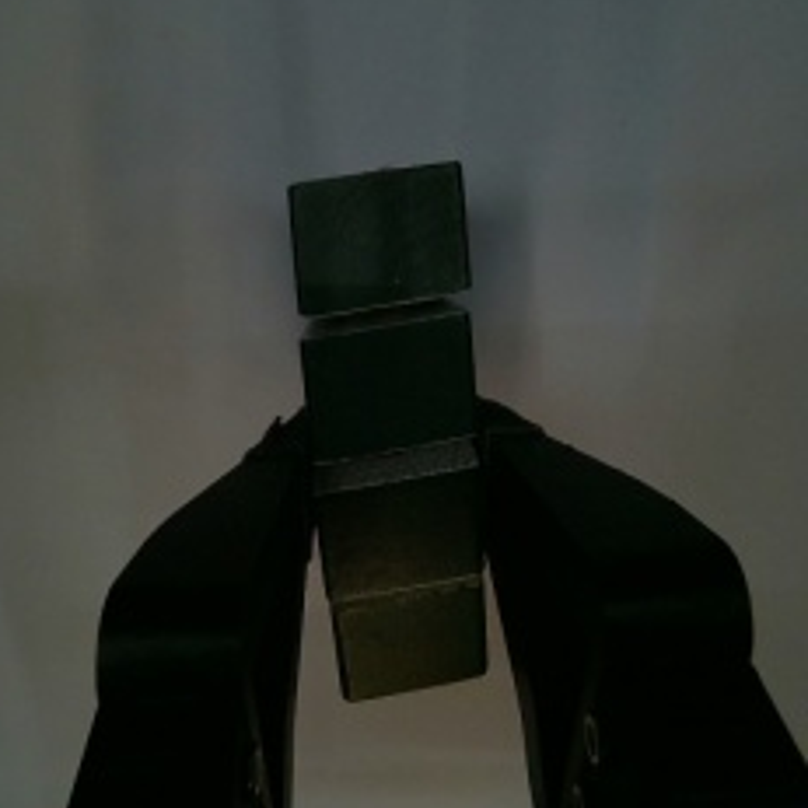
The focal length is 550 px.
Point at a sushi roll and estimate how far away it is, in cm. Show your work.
Pixel: (386, 250)
Endpoints: (295, 249), (465, 230)
Size in pixels = √((465 - 295)² + (249 - 230)²) = 171 px
Physical size ≈ 3.0 cm
Distance from the camera = focal length × physical size / size in pixels = 550 × 3.0 / 171 = 9.6 cm
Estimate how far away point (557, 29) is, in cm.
13.6
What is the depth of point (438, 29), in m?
0.139
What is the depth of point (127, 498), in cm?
17.1
